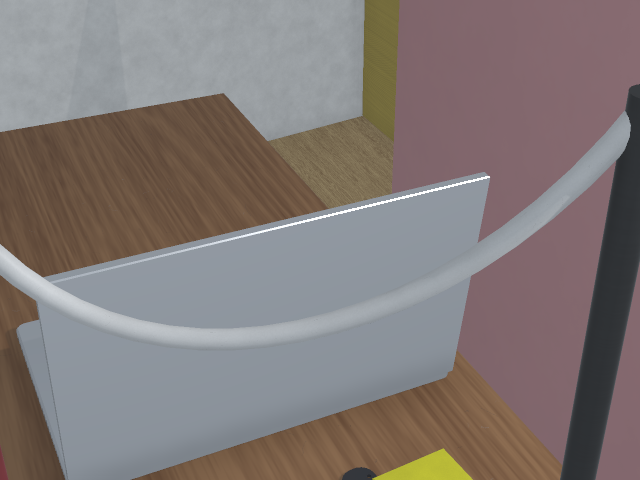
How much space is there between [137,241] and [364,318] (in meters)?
0.636

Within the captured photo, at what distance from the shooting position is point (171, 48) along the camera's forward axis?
2977 mm

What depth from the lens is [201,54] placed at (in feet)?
9.979

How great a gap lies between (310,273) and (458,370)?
0.235 meters

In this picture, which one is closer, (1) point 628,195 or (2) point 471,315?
(1) point 628,195

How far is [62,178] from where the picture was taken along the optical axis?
1.210 m

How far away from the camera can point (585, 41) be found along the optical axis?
1.108 m

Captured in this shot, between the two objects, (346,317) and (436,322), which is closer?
(346,317)

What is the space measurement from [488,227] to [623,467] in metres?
0.379

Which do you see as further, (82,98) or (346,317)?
(82,98)

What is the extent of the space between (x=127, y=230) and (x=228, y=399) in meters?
0.391

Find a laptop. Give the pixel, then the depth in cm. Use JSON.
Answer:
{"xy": [250, 283], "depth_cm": 70.2}

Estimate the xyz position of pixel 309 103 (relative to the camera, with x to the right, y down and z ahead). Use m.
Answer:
(-0.036, -0.471, 3.352)

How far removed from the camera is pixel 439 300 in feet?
2.653

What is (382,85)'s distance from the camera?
3296mm

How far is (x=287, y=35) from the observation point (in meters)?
3.179

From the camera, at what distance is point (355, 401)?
2.762 feet

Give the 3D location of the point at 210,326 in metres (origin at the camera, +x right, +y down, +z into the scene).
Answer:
(-0.080, 0.063, 0.710)
